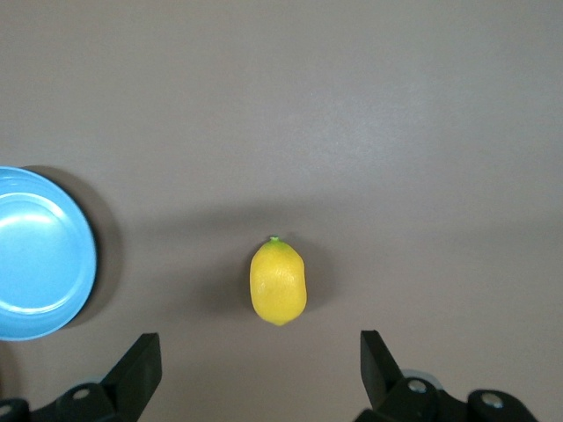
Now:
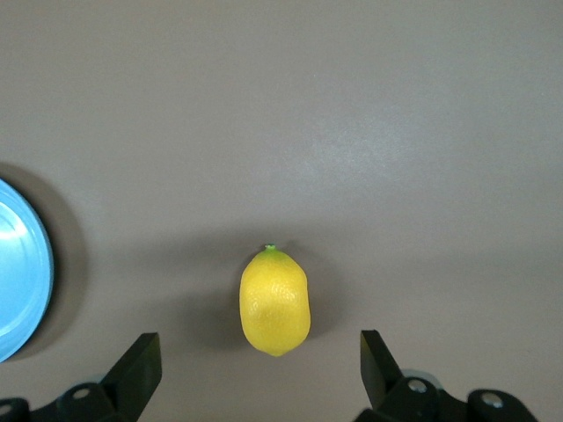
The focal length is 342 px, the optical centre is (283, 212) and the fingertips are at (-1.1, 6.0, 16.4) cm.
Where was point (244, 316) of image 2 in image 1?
[254, 294]
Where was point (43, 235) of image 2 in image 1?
[87, 222]
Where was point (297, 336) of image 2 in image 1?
[296, 309]
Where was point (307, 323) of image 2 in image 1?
[304, 300]
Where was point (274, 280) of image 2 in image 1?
[277, 266]
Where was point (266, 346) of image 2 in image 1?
[271, 318]
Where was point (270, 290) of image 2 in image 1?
[275, 274]
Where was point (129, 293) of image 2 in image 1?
[159, 268]
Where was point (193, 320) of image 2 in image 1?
[210, 290]
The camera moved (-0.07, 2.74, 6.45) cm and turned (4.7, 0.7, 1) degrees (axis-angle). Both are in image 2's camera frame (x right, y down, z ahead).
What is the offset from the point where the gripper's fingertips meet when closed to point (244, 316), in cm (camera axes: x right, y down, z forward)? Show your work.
In image 1: (254, 294)
Lens distortion: small
Corrected for the turn = (254, 294) rotated by (-4.7, -0.7, -1) degrees = (251, 325)
Parallax in y = 325 − 316 = 9 px, too small to triangulate
Depth ≈ 27.2 cm
Right of the camera = (x − centre x) × depth / focal length = (244 − 283) × 27.2 / 342 = -3.1 cm
Down from the camera = (y − centre y) × depth / focal length = (316 − 212) × 27.2 / 342 = 8.3 cm
Offset = (right, down, depth) − fingertips = (-3.1, 8.3, 27.2) − (-1.1, 6.0, 16.4) = (-2.0, 2.3, 10.8) cm
Is that point where the fingertips would close? no
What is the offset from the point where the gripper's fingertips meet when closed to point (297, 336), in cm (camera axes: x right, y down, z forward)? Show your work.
In image 1: (296, 309)
Lens distortion: small
Corrected for the turn = (296, 309) rotated by (-4.7, -0.7, -1) degrees = (294, 340)
Parallax in y = 340 − 336 = 4 px, too small to triangulate
Depth ≈ 27.1 cm
Right of the camera = (x − centre x) × depth / focal length = (297 − 283) × 27.1 / 342 = 1.1 cm
Down from the camera = (y − centre y) × depth / focal length = (336 − 212) × 27.1 / 342 = 9.8 cm
Offset = (right, down, depth) − fingertips = (1.1, 9.8, 27.1) − (-1.1, 6.0, 16.4) = (2.2, 3.8, 10.7) cm
Is that point where the fingertips would close? no
